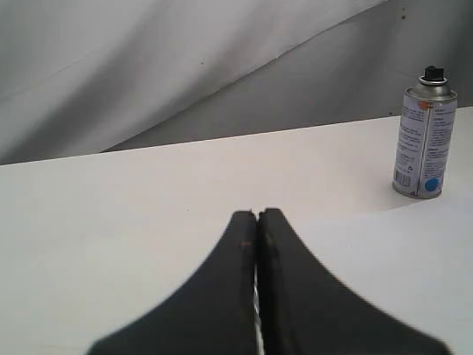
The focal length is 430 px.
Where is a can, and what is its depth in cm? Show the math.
Position in the image: (427, 146)
Opposite edges: (417, 199), (434, 67)
Apparent size = sqrt((434 - 417)^2 + (199 - 67)^2) = 133 px
True size: about 16.4 cm
Depth = focal length * true size / apparent size = 430 * 16.4 / 133 = 53.0 cm
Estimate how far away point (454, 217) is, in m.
0.50
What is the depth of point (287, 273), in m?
0.08
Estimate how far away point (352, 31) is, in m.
1.05
